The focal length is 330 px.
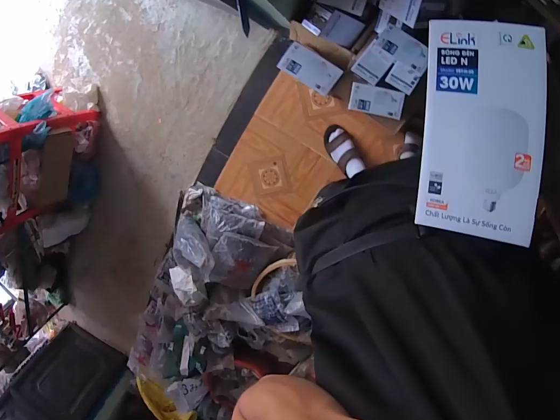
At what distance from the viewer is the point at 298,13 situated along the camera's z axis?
35.76 inches

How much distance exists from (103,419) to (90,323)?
2.280 ft

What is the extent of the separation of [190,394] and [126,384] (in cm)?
60.4

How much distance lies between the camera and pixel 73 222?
1535 mm

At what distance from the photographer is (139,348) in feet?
5.64

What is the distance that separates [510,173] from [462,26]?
0.13 meters

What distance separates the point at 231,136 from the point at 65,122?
76.5 cm

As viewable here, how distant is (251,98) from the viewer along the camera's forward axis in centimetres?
129.2

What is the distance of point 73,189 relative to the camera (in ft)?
4.61

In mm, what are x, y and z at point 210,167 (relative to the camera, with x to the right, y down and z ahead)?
(-300, -187, 1413)

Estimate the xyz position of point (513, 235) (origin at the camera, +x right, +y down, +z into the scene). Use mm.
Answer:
(180, 15, 212)

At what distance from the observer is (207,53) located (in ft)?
4.21

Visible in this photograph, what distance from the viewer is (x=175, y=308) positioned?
149.2 centimetres

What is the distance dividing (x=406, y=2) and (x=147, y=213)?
149.1cm

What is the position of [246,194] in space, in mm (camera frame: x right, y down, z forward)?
(-141, -68, 1409)

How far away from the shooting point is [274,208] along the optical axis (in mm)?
1392

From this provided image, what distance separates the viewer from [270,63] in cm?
122.5

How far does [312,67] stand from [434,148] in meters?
0.78
